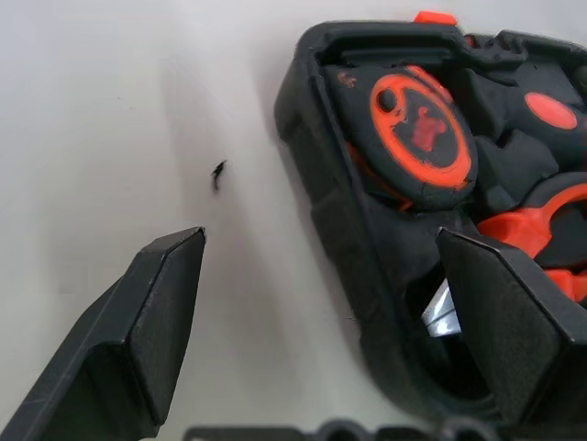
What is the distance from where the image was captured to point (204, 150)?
128 mm

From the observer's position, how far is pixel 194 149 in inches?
4.98

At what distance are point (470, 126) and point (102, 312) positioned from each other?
164 millimetres

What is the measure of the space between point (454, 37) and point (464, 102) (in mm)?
29

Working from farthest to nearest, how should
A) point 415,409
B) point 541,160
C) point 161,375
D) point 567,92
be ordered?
point 567,92 > point 541,160 > point 415,409 > point 161,375

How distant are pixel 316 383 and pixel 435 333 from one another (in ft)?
0.127

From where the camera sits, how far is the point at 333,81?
12.2cm

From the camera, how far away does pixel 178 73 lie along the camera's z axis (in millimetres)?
135

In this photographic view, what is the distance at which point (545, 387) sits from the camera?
0.201 ft

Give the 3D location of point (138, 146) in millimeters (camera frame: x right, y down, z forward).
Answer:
(-51, -25, 120)

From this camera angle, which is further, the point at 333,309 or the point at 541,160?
the point at 541,160

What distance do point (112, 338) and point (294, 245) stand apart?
0.076 metres

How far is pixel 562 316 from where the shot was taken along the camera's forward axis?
60 mm

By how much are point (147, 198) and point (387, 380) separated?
0.304 feet

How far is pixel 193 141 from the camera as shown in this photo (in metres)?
0.127

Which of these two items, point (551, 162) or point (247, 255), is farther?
point (551, 162)

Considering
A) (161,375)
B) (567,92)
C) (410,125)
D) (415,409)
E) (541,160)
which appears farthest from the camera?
(567,92)

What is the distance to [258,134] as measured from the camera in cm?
13.7

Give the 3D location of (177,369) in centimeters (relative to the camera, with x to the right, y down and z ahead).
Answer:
(-2.4, 3.1, 7.4)

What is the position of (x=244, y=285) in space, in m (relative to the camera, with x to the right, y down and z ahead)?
(-0.015, 0.020, 0.114)

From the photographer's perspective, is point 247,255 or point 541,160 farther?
point 541,160

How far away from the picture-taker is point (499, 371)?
71mm

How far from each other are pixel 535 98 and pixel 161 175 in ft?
0.579
